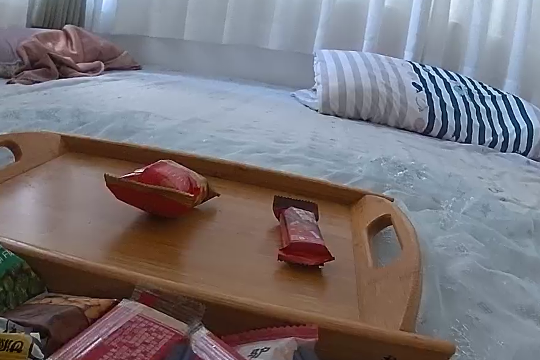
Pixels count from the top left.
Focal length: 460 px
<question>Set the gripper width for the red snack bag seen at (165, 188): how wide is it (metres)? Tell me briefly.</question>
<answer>Width-wise, the red snack bag seen at (165, 188) comes in at 0.041 metres.</answer>
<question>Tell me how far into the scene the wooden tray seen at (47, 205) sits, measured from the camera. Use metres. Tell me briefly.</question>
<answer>In camera coordinates, the wooden tray seen at (47, 205) has a depth of 0.327 metres.</answer>
